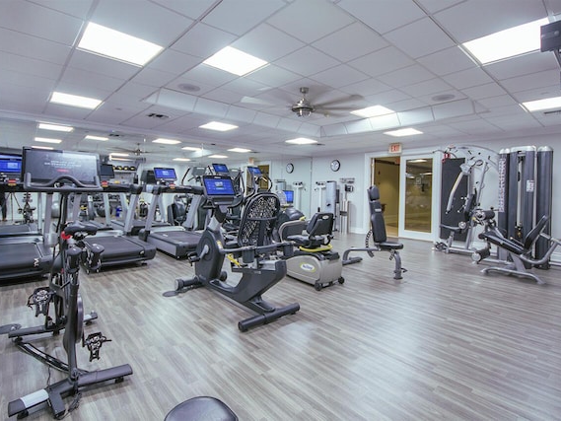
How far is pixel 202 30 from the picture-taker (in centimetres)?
285

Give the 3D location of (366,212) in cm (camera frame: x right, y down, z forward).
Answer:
(266, 6, 939)

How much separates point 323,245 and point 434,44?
273 centimetres

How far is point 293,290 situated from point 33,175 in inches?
116

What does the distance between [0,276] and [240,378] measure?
137 inches

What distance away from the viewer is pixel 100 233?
20.4 feet

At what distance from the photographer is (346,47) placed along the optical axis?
314 centimetres

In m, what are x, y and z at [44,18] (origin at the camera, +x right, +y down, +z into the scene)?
(-2.07, -1.69, 2.71)

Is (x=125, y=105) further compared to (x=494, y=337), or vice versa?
(x=125, y=105)

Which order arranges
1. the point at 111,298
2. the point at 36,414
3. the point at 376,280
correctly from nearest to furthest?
the point at 36,414 < the point at 111,298 < the point at 376,280

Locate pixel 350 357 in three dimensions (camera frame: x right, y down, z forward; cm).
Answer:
(54, 112, 232)

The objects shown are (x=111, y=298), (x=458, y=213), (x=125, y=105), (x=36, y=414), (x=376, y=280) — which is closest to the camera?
(x=36, y=414)

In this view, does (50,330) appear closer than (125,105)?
Yes

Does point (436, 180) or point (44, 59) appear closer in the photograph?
point (44, 59)

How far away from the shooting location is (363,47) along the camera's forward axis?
123 inches

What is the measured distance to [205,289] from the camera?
12.7 feet

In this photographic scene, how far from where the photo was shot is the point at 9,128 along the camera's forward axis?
7139 millimetres

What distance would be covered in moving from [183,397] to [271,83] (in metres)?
3.80

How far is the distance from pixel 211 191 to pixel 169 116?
3049 millimetres

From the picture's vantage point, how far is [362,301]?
357cm

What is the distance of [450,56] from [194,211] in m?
5.32

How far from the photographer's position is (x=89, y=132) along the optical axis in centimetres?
737

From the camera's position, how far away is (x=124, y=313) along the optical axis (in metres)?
3.08
